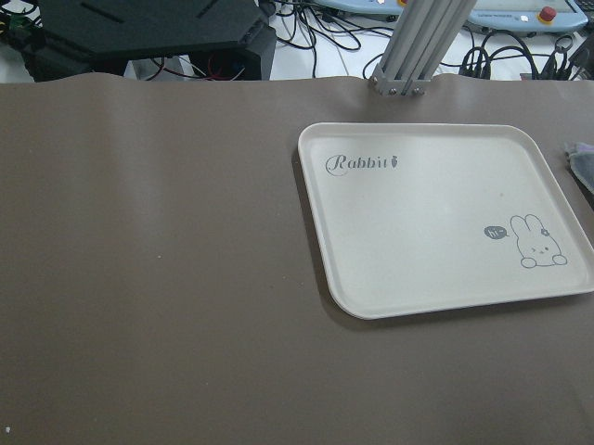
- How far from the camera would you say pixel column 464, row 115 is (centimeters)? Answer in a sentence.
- Along the camera's viewing axis, pixel column 464, row 115 is 55.0 centimeters out.
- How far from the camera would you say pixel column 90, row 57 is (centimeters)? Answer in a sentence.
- Along the camera's viewing axis, pixel column 90, row 57 is 44.8 centimeters out.
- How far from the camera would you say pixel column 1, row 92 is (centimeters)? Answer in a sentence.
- Along the camera's viewing axis, pixel column 1, row 92 is 42.2 centimeters out.
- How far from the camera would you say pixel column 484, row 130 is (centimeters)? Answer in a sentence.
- Along the camera's viewing axis, pixel column 484, row 130 is 53.6 centimeters out.
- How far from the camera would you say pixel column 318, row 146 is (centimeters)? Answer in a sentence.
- Along the camera's viewing axis, pixel column 318, row 146 is 47.2 centimeters out.
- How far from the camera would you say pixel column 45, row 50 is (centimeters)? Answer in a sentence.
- Along the camera's viewing axis, pixel column 45, row 50 is 44.7 centimeters out.
